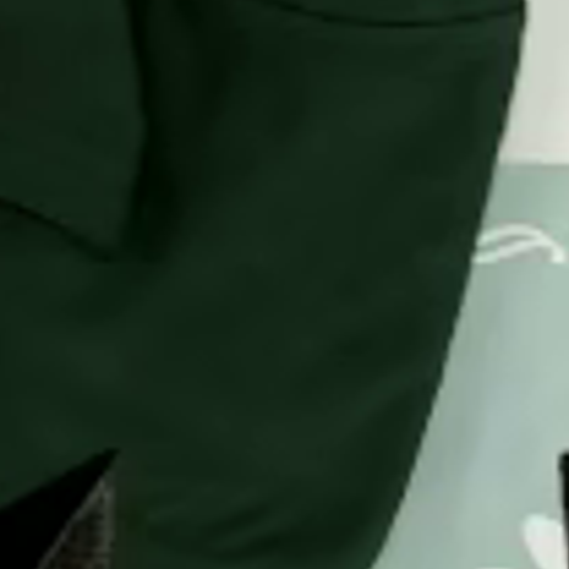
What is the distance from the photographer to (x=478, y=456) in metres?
0.313

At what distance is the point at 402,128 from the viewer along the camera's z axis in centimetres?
27.3

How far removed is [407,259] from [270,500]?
0.076m

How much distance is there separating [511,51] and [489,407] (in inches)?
3.54

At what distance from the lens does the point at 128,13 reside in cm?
28.8

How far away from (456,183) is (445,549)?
0.337 ft

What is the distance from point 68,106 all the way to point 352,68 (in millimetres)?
73

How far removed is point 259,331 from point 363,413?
3.3cm

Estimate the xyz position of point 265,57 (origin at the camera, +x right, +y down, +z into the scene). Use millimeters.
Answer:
(-4, -50, 273)

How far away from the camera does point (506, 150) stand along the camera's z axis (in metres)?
0.280

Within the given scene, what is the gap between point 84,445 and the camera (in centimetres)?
33.3

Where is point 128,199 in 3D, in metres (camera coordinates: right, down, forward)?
(-0.038, -0.021, 0.305)

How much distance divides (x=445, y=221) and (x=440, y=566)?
9.9 centimetres

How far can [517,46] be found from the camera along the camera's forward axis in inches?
10.43

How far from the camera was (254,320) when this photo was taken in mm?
302

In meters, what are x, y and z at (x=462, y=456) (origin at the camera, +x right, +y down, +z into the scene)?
(0.045, 0.043, 0.314)

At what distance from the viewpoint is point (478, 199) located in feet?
0.917

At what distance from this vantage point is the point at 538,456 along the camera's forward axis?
307mm
